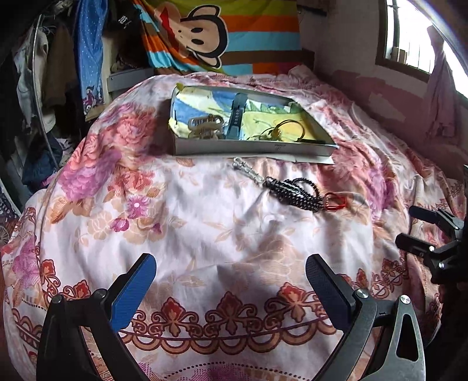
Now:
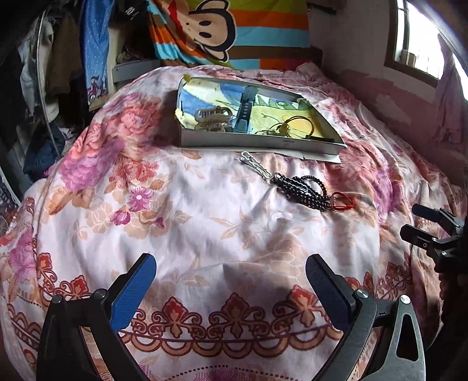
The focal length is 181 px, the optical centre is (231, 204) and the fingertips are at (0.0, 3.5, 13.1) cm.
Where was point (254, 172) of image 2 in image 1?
[246, 177]
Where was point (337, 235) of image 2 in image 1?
[329, 234]
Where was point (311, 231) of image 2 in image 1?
[302, 231]
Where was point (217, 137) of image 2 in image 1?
[210, 144]
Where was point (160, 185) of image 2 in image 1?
[156, 192]
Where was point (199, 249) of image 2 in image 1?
[194, 252]
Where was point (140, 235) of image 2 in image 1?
[138, 240]
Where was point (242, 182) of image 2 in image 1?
[234, 187]
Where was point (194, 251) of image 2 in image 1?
[190, 254]
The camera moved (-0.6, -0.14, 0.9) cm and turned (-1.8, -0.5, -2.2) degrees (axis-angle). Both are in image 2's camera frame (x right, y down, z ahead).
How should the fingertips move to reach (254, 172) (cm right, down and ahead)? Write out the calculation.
Match in image 1: (246, 177)
Lens distortion: small
Without the rotation = (246, 177) rotated by (1.8, 0.5, 2.2) degrees = (249, 172)
Disparity in x = 249 − 254 = -5 px, too small to triangulate
Estimated depth ≈ 25.4 cm
Right of the camera = (x − centre x) × depth / focal length = (254 − 231) × 25.4 / 181 = 3.2 cm
Down from the camera = (y − centre y) × depth / focal length = (172 − 204) × 25.4 / 181 = -4.5 cm
Offset = (right, down, depth) − fingertips = (3.2, -4.5, 25.4) − (0.0, 3.5, 13.1) = (3.2, -8.0, 12.3) cm
Would closing now pinch that exact spot? no
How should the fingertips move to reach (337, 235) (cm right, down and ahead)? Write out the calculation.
Match in image 1: (329, 234)
Lens distortion: too large to triangulate
Estimated depth ≈ 18.0 cm
Right of the camera ≈ 12.2 cm
Down from the camera ≈ 3.5 cm
Offset = (right, down, depth) − fingertips = (12.2, 3.5, 18.0) − (0.0, 3.5, 13.1) = (12.2, 0.0, 4.9) cm
Would closing now pinch that exact spot? no
